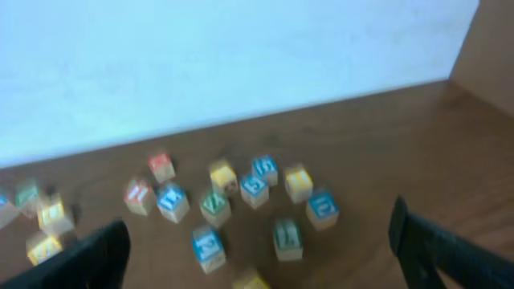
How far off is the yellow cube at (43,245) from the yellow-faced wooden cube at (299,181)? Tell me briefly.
Looks like 34.0 cm.
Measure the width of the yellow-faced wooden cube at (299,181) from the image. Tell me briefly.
Somewhere near 3.7 cm.
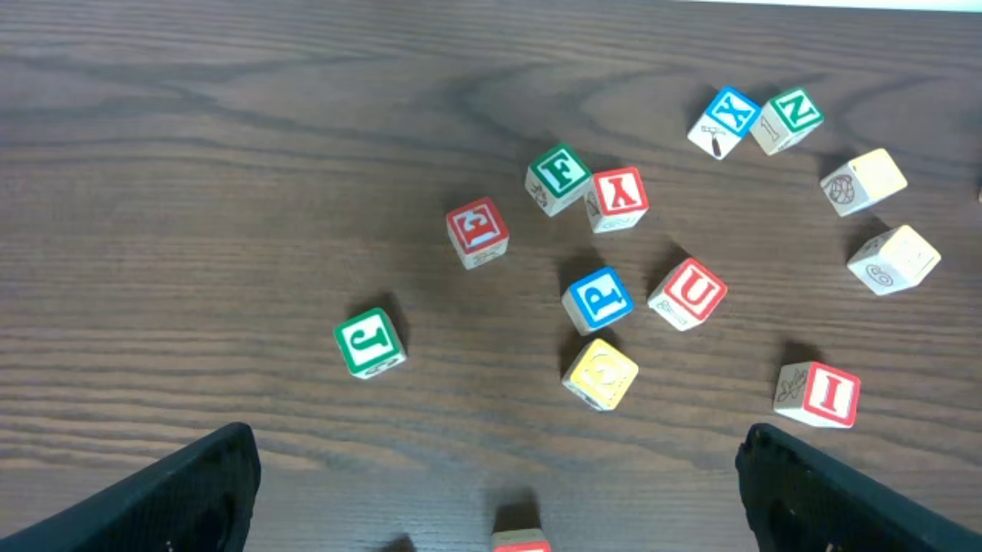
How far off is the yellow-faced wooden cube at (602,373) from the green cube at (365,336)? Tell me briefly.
Looks like 13.6 cm.
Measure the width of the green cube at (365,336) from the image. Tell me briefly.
Somewhere near 3.1 cm.
